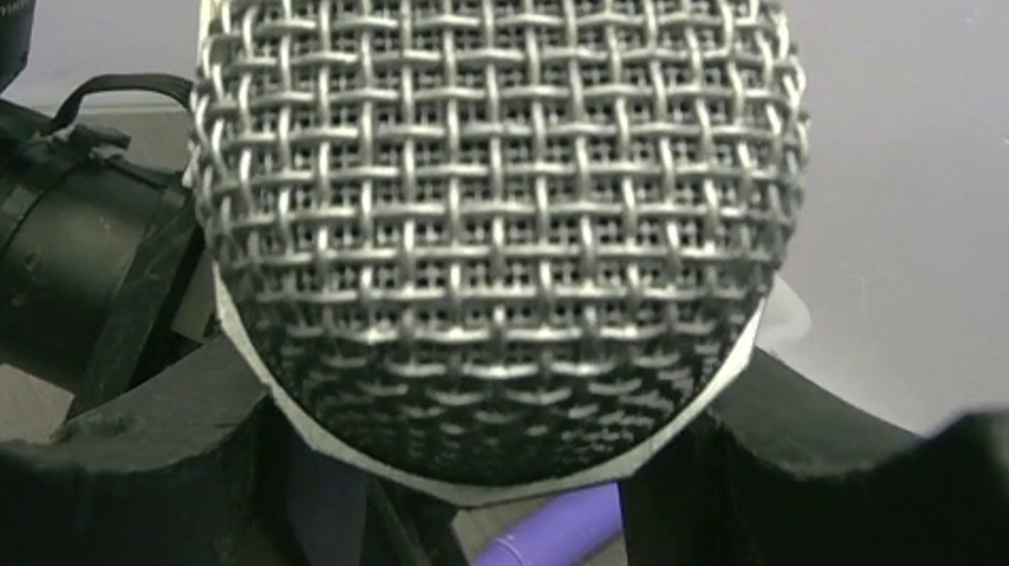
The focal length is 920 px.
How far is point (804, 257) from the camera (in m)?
0.733
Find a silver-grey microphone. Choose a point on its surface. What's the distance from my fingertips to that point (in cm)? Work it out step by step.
Where the fingertips would meet: pixel (493, 265), depth ≈ 14.9 cm
Silver-grey microphone: pixel (501, 90), depth ≈ 7.7 cm
Ahead = object depth - fingertip depth = 7.7 - 14.9 = -7.2 cm
Right of the fingertips ≈ 0.2 cm
Down from the fingertips ≈ -2.3 cm
Distance = sqrt(ahead^2 + right^2 + down^2) = sqrt((-7.2)^2 + 0.2^2 + (-2.3)^2) = 7.6 cm
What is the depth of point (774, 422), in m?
0.077
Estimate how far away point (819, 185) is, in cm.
72.2
